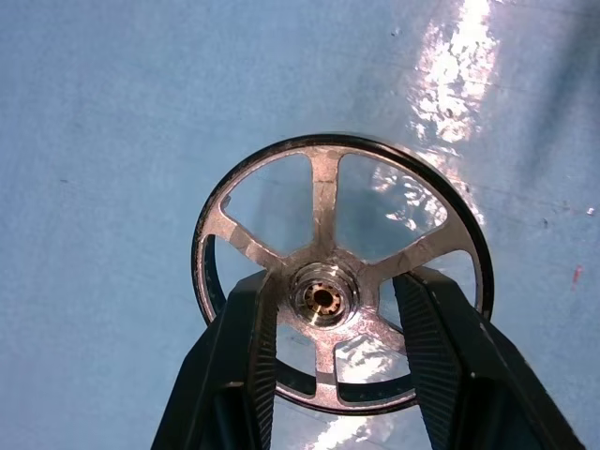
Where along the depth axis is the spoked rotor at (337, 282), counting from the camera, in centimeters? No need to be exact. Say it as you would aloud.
Ten centimetres.
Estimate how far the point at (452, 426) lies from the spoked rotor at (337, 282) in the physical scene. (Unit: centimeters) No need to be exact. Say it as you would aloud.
Four centimetres.
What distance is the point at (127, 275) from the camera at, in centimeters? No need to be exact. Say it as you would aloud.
Twenty-one centimetres.
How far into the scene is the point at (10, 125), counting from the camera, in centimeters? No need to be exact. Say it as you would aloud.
Twenty-three centimetres.
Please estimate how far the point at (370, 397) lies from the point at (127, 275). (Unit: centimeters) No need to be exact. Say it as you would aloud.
Sixteen centimetres.
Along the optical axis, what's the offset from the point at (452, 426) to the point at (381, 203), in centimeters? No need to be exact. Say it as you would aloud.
Eleven centimetres.
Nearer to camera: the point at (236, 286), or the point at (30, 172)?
The point at (236, 286).
